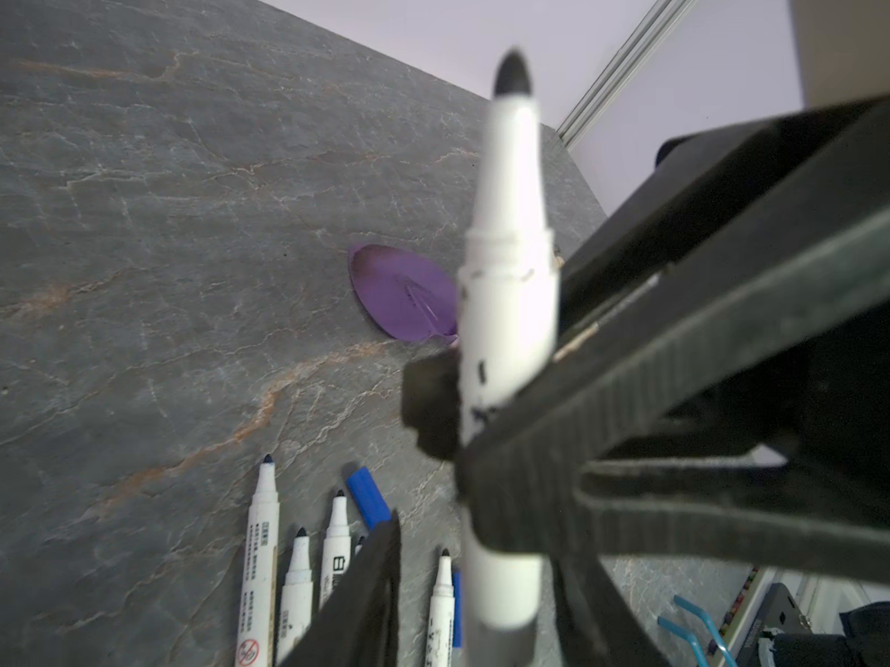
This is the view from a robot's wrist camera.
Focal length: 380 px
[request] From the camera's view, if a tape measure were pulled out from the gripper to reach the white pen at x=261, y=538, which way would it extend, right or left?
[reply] left
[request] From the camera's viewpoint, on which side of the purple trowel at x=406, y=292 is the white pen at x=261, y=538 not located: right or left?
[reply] right
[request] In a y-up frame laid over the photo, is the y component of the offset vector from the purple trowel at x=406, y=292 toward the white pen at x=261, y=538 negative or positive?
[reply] negative
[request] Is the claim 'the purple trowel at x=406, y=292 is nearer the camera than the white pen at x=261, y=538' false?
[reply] yes
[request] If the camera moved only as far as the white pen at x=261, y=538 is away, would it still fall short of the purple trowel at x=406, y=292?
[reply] yes
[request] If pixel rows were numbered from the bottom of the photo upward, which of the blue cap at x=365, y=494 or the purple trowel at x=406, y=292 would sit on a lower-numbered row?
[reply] the blue cap
